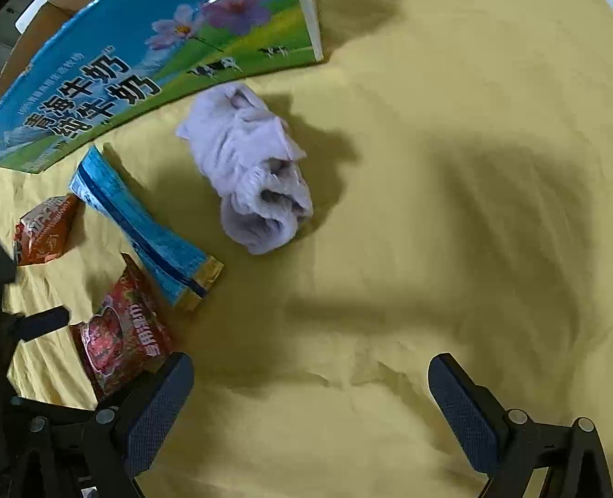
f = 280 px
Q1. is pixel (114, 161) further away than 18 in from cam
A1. nope

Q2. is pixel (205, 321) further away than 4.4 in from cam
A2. yep

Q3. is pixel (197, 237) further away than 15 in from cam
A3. nope

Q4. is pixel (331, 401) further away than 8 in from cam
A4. nope

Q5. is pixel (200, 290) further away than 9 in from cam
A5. nope

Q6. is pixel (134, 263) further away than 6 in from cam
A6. yep

